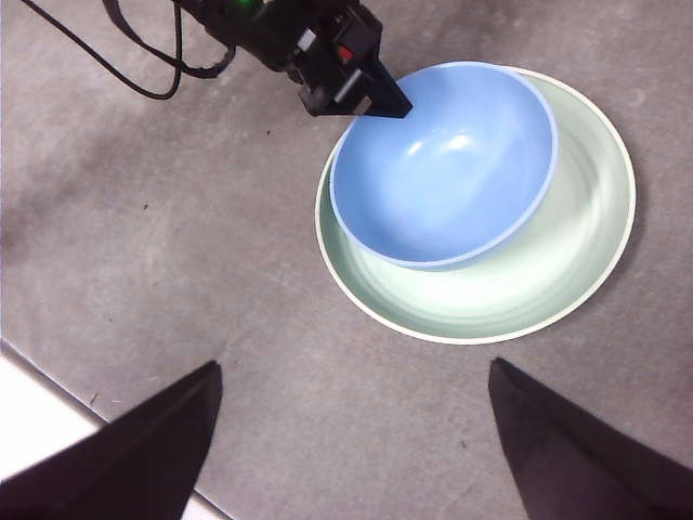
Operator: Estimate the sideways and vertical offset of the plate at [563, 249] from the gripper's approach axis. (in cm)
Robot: right 13.1 cm / down 3.5 cm
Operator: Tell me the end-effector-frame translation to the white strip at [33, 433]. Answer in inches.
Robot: left 9.5 in / down 7.2 in / forward 7.4 in
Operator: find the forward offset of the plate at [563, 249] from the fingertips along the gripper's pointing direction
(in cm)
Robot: 18.6 cm
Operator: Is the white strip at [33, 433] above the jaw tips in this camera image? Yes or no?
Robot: no
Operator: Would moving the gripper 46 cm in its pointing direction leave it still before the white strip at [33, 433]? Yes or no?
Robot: no
